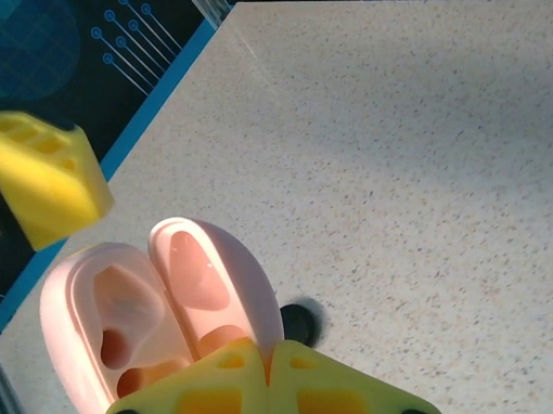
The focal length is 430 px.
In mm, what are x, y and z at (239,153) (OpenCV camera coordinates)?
(-50, -71, 564)

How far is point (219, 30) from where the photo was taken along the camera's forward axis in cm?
74.1

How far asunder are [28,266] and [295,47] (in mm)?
571

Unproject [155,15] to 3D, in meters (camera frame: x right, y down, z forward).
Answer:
(-0.214, -0.339, 0.740)

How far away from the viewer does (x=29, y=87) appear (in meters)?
0.634

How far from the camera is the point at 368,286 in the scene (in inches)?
15.46

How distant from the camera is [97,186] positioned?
0.137m

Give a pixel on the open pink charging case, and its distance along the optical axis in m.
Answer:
[146,310], 0.089 m

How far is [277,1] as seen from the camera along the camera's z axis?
2.283 ft

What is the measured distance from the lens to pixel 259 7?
0.715m

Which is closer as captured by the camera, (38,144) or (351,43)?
(38,144)

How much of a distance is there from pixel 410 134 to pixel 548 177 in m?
0.134

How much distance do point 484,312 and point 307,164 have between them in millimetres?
245

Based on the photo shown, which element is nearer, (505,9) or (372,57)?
(505,9)

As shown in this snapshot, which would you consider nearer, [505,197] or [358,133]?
[505,197]

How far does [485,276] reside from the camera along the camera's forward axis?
13.75 inches

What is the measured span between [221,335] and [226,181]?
1.535 feet

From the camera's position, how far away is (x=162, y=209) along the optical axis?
23.16 inches
